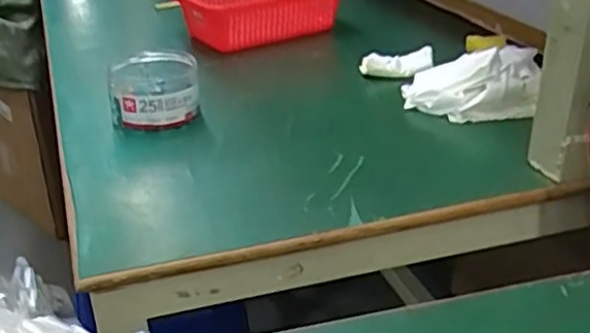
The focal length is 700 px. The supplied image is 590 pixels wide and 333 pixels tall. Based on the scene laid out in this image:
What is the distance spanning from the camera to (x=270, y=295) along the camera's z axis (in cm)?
57.8

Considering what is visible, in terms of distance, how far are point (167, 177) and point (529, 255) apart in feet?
1.096

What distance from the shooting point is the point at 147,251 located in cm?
54.9

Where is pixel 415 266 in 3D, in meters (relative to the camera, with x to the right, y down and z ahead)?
(0.103, 0.086, 0.612)

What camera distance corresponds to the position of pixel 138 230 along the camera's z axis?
0.571m

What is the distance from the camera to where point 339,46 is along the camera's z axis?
3.863 ft

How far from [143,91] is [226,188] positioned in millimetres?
188

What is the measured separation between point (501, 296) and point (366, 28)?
0.820 metres

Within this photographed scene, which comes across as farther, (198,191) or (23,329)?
(198,191)

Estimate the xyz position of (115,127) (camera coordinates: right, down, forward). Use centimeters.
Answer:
(-19.8, -4.4, 76.0)

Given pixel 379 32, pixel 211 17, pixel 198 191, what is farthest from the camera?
pixel 379 32

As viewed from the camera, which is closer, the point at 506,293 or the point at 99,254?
the point at 506,293

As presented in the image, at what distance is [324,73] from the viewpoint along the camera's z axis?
1.159m

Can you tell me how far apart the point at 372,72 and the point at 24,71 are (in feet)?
3.398

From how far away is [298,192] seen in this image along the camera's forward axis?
59.8cm

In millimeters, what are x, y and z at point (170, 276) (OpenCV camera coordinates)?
(-96, 85, 527)

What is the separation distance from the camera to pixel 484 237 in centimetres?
62.6

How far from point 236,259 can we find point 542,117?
29.7 cm

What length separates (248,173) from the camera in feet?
2.009

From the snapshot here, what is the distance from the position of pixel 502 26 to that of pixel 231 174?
56.3 centimetres

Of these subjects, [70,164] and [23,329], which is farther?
[70,164]

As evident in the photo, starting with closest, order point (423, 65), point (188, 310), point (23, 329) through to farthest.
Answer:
point (23, 329)
point (188, 310)
point (423, 65)

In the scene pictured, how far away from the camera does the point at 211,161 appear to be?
686mm
